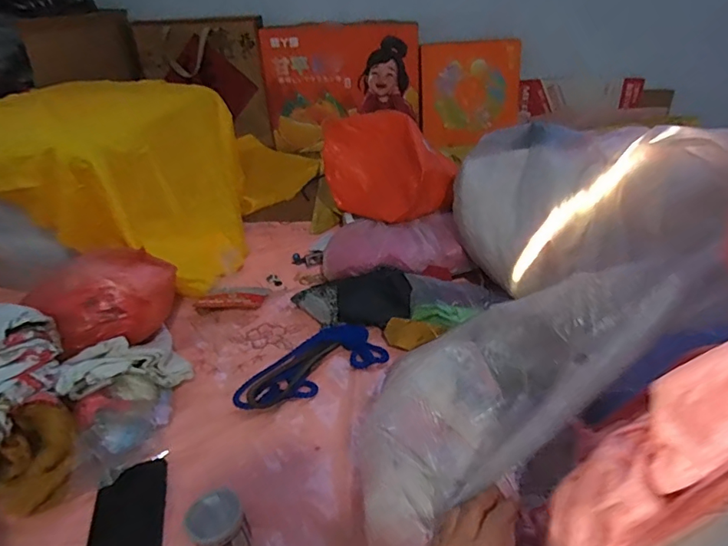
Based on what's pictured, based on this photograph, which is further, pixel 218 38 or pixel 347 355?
pixel 218 38

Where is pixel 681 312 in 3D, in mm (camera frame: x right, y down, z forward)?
(306, 38, 461)

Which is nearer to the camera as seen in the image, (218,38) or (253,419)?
(253,419)

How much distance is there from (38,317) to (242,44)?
104.8 cm

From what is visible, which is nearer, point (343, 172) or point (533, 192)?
point (533, 192)

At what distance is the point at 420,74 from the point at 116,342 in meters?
1.138

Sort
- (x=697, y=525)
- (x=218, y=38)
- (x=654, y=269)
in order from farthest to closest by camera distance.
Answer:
(x=218, y=38), (x=654, y=269), (x=697, y=525)

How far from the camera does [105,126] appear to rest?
86.5cm

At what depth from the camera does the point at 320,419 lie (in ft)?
2.218

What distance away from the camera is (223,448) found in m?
0.653

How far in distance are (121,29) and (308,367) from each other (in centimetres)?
120.9

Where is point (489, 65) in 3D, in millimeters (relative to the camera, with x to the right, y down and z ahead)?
(370, -607, 1440)

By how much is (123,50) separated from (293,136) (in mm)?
511

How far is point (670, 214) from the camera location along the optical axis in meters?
0.663

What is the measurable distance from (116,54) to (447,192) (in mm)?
1091

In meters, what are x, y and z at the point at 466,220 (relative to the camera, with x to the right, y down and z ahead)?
(0.170, -0.087, 0.816)

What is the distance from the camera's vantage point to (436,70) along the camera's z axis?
146.9cm

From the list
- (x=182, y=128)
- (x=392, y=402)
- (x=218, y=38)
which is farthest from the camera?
(x=218, y=38)

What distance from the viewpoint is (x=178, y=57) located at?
1.430 metres

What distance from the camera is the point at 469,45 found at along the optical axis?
141.0 cm

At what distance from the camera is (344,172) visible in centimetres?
106.2

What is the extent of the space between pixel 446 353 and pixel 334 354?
25.1 cm

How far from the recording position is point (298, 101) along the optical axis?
58.80 inches
